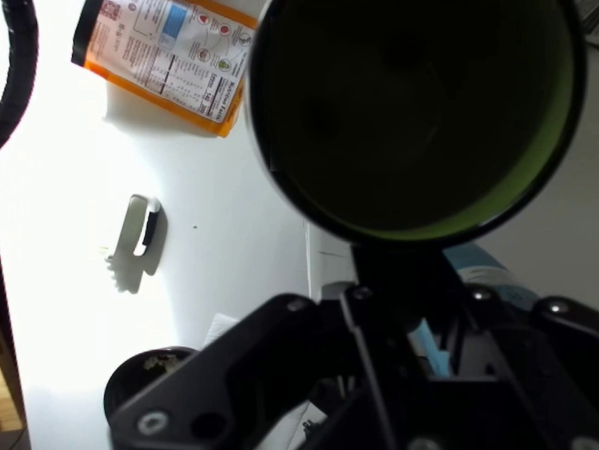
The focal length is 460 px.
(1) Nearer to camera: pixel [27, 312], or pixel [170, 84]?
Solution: pixel [170, 84]
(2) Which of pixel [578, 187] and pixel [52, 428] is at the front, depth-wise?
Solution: pixel [578, 187]
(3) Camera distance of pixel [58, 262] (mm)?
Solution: approximately 633 millimetres
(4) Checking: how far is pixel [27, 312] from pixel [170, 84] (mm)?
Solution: approximately 381 millimetres
